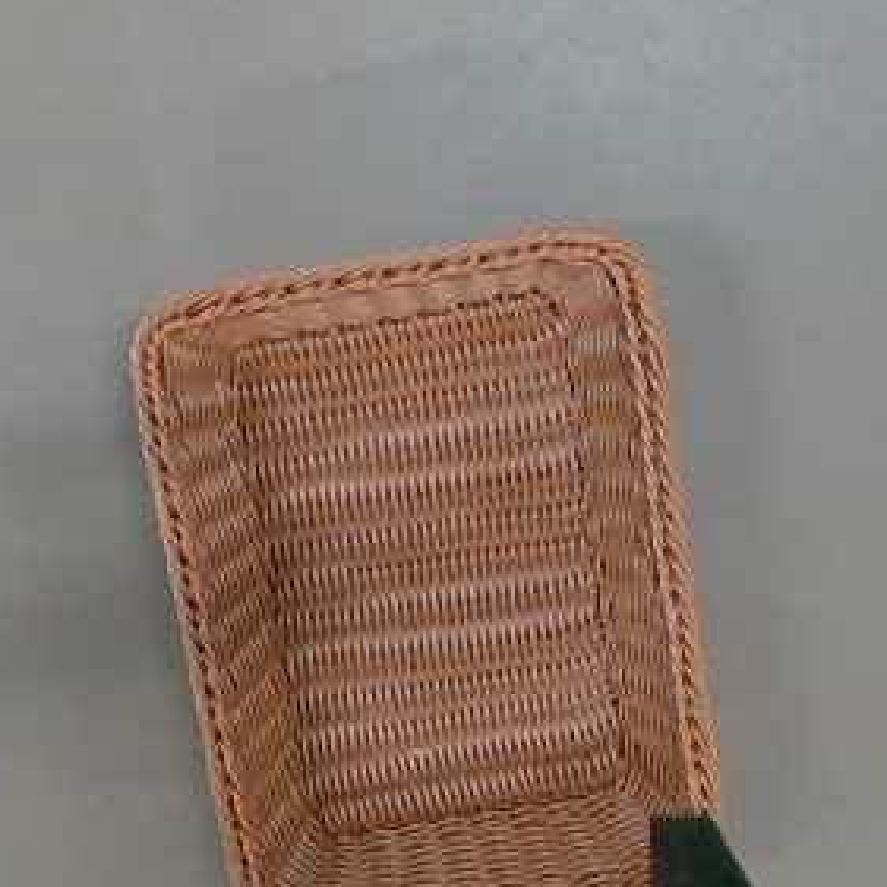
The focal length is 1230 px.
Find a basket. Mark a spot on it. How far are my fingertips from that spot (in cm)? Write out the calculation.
Where the fingertips would meet: pixel (293, 841), depth: about 16.4 cm
Basket: pixel (411, 452), depth: about 63.1 cm
Ahead = object depth - fingertip depth = 63.1 - 16.4 = 46.7 cm
Right of the fingertips: about 3.1 cm
Down from the fingertips: about -3.1 cm
Total distance = sqrt(ahead^2 + right^2 + down^2) = sqrt(46.7^2 + 3.1^2 + (-3.1)^2) = 46.9 cm
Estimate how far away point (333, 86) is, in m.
0.608
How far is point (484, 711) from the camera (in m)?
0.651
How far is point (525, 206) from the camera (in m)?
0.612
